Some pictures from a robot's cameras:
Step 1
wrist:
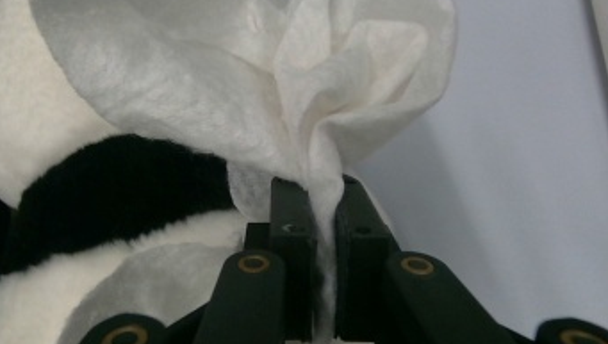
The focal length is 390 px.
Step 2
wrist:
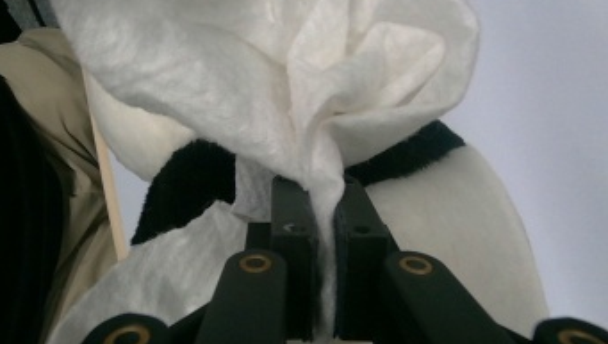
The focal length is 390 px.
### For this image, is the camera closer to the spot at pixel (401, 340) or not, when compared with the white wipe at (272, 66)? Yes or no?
Yes

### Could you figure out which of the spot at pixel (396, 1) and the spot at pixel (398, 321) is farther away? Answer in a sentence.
That would be the spot at pixel (396, 1).

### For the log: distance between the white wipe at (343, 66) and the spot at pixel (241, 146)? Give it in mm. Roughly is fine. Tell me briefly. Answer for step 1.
~32 mm

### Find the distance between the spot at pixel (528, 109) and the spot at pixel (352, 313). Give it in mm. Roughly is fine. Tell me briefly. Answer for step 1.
About 202 mm, straight-line.

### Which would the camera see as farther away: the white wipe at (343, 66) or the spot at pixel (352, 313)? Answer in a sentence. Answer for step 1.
I'd go with the white wipe at (343, 66).

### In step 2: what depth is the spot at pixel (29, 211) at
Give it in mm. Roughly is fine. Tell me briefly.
Looks like 293 mm.

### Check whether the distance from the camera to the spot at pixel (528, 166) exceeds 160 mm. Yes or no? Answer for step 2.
Yes

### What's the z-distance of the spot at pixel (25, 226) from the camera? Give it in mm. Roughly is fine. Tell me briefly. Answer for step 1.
114 mm or so.

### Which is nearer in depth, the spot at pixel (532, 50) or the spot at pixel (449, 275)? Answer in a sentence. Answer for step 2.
That's the spot at pixel (449, 275).

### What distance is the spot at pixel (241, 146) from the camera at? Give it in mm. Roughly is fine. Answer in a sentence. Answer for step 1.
I'd estimate 96 mm.

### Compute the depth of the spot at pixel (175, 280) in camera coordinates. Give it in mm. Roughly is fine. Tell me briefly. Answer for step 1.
Around 86 mm.

